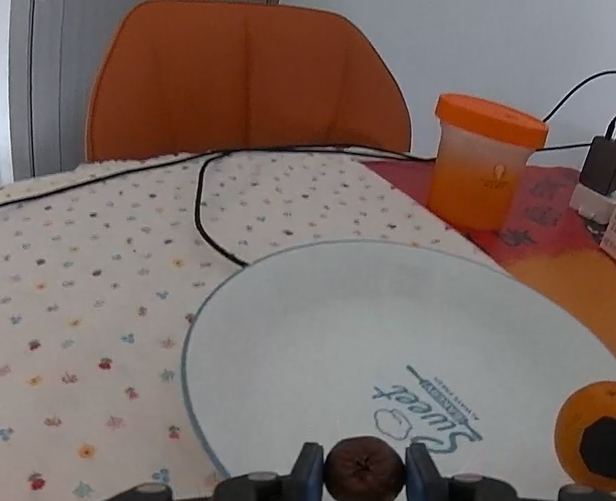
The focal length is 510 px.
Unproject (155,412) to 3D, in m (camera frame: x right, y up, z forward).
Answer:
(-0.069, -0.069, 0.210)

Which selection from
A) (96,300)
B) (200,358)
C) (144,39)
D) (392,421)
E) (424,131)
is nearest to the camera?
(200,358)

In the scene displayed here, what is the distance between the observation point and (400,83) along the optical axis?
1.19m

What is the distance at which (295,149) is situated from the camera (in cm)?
56.2

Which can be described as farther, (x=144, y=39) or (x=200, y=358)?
(x=144, y=39)

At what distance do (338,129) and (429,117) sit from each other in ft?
1.42

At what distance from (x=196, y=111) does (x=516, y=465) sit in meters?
0.61

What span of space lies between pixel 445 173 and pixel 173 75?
398 mm

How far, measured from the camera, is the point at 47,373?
0.723 ft

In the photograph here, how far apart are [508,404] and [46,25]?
1.61 meters

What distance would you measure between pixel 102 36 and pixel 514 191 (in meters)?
1.44

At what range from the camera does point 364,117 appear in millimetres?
759

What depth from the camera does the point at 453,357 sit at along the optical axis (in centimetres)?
25.7

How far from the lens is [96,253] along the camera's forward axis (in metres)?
0.32

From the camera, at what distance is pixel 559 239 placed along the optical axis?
46.5cm

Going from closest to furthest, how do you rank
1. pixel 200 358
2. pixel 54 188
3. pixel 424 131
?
1. pixel 200 358
2. pixel 54 188
3. pixel 424 131

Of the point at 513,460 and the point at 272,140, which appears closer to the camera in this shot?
the point at 513,460

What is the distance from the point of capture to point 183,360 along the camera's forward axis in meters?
0.19

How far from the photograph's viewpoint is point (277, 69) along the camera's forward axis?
738mm

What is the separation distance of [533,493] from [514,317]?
0.11 metres

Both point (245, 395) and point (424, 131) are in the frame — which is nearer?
point (245, 395)

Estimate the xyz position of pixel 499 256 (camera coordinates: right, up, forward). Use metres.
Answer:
(0.159, -0.002, 0.404)

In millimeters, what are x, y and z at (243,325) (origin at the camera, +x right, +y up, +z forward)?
(-29, -33, 226)
